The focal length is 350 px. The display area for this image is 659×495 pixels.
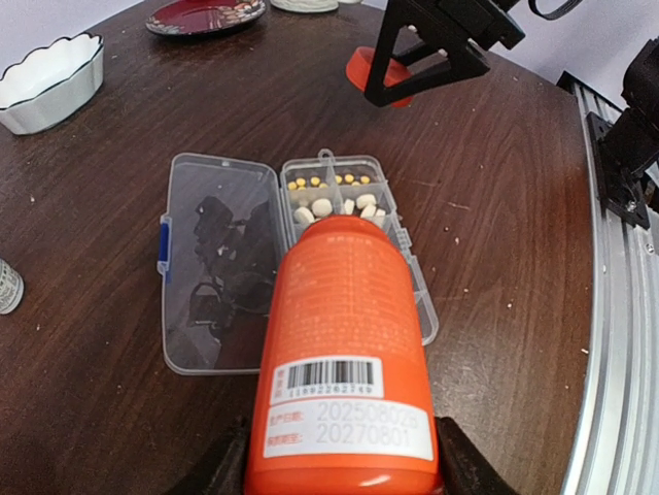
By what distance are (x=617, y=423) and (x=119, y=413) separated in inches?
11.87

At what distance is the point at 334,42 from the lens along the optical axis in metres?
0.351

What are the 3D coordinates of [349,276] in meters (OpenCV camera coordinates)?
(0.003, 0.006, 0.101)

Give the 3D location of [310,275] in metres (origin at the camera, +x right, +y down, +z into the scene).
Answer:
(-0.008, 0.005, 0.104)

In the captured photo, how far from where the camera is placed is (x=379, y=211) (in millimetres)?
208

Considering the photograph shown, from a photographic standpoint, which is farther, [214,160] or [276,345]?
[214,160]

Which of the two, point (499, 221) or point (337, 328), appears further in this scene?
point (499, 221)

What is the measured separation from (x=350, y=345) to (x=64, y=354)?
6.80 inches

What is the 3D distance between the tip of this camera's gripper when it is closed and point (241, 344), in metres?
0.084

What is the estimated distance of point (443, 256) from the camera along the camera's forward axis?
0.213 metres

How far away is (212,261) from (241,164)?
2.63 inches

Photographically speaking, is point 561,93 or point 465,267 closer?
point 465,267

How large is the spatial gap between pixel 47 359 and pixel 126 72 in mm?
300

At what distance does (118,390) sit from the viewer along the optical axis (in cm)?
14.5

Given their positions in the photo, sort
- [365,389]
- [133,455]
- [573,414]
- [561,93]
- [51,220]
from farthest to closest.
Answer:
[561,93] > [51,220] > [573,414] > [133,455] > [365,389]

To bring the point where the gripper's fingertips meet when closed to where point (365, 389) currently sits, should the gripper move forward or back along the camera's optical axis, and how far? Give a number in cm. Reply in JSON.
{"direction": "back", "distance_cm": 1.8}

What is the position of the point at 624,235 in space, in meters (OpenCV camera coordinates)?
(0.276, -0.021, 0.256)

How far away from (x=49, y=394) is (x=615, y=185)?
0.493 metres

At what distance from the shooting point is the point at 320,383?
0.250 ft

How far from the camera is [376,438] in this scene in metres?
0.066

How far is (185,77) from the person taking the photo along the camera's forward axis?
0.286 m

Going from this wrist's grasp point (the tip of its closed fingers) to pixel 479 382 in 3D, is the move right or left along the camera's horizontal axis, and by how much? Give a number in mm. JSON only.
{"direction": "right", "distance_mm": 77}

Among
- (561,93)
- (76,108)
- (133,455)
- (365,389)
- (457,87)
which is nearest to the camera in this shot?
(365,389)

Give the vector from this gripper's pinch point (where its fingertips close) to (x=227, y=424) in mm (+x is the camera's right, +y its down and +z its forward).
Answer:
(-54, 27, 54)

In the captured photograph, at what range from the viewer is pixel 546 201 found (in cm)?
25.8

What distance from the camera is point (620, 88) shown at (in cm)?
39.3

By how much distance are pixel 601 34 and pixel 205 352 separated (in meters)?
0.630
